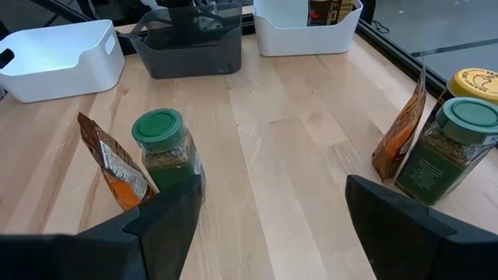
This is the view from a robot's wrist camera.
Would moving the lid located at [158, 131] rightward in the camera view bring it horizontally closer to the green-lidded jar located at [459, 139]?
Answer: yes
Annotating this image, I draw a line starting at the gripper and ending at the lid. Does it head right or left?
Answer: left
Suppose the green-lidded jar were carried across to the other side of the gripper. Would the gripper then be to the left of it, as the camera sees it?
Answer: no
